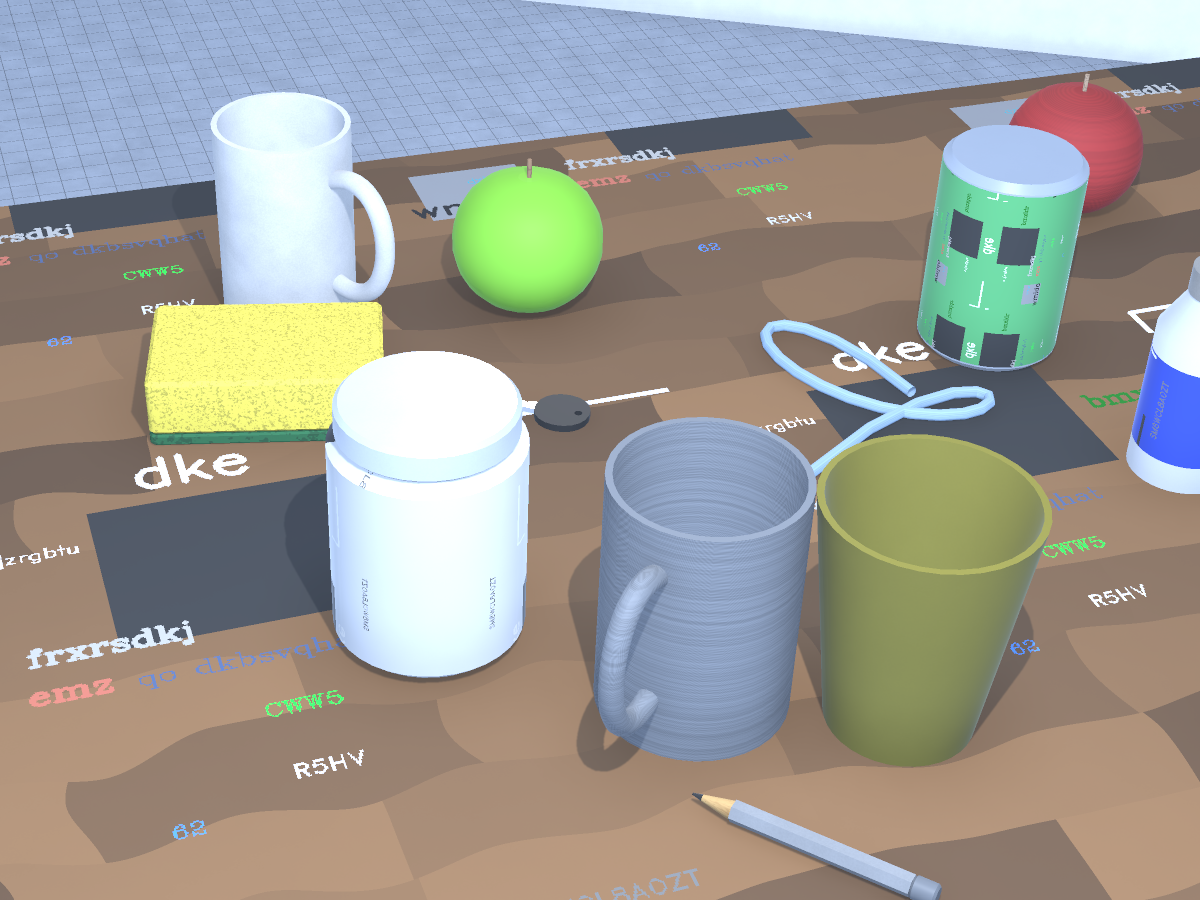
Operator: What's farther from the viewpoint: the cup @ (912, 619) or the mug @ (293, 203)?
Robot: the mug
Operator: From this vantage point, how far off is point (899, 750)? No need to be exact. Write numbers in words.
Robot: thirty-two inches
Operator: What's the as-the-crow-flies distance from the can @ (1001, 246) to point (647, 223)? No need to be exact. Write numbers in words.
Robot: nine inches
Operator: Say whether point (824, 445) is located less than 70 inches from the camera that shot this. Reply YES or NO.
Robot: YES
